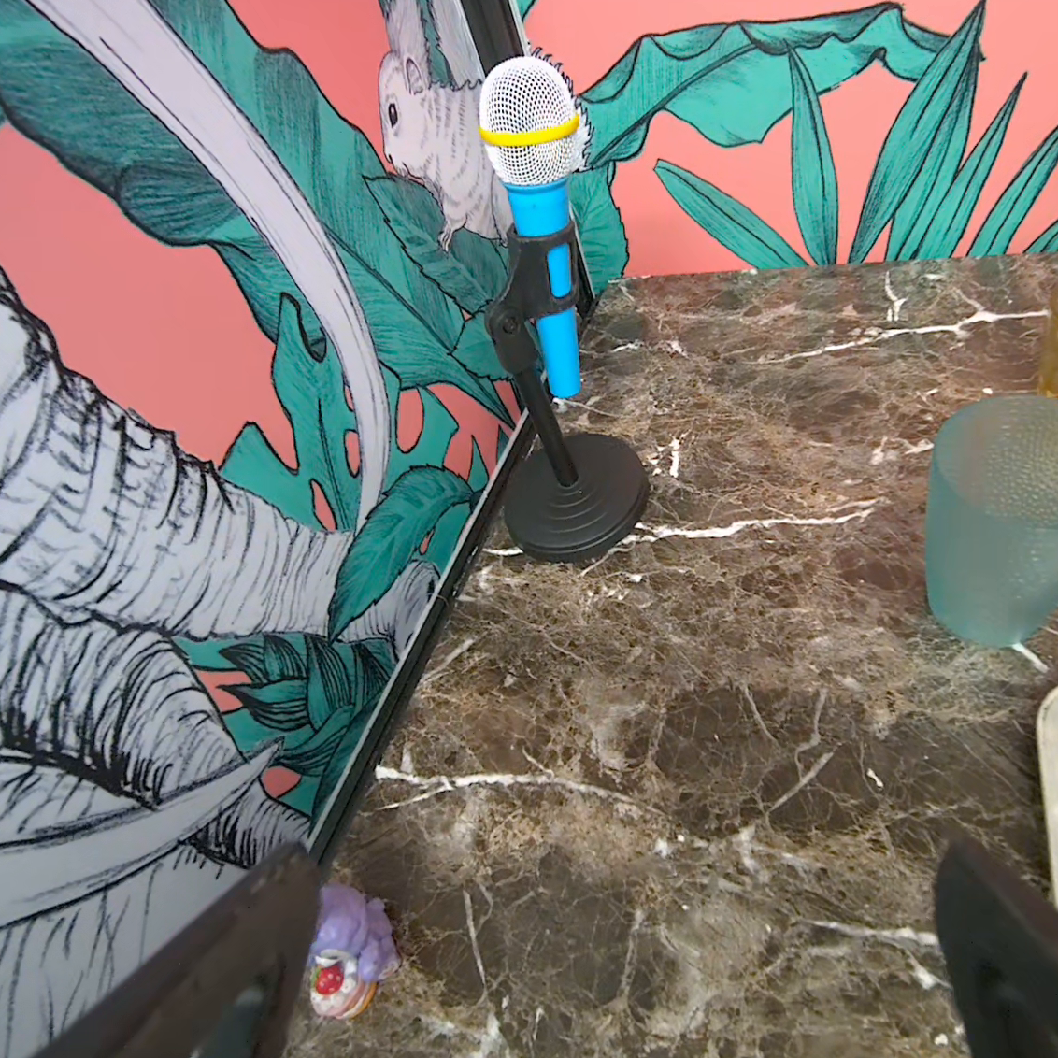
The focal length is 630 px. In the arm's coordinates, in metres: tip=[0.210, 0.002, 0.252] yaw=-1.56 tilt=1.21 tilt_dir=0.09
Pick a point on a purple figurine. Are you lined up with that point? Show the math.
Purple figurine: at (348, 950)
Spot straight below the gripper: (732, 1036)
Gap right in the picture ≈ -0.173 m
Gap up in the picture ≈ 0.032 m
Picture right, in the arm's axes = (cos(yaw), sin(yaw)) = (cos(-1.56), sin(-1.56)) = (0.011, -1.000)
Picture up, in the arm's axes = (-sin(yaw), cos(yaw)) = (1.000, 0.011)
Move = gap right × picture right + gap up × picture up = -0.173 × (0.011, -1.000) + 0.032 × (1.000, 0.011) = (0.030, 0.173) m
Goal = tip + move = (0.210, 0.002) + (0.030, 0.173) = (0.240, 0.175) m
Length of the move = √(0.030² + 0.173²) = 0.176 m
Lined up (within 0.02 m)? 0.176 ≥ 0.02, so no
